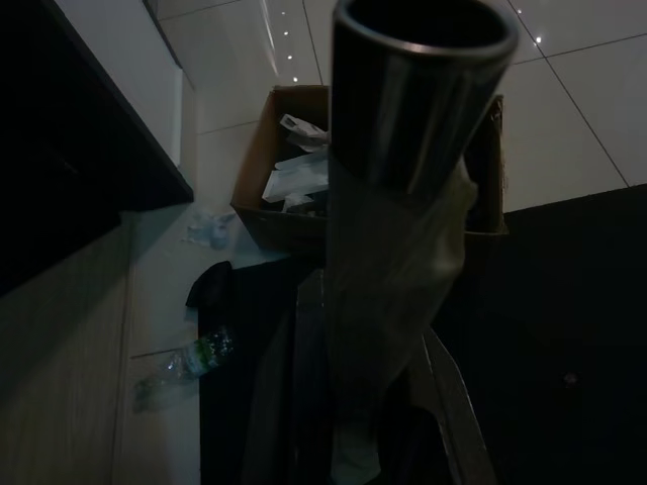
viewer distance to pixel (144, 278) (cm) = 86.9
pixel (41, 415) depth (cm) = 79.5
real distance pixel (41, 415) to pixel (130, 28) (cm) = 82.1
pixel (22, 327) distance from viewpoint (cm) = 88.2
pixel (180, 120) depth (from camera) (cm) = 94.1
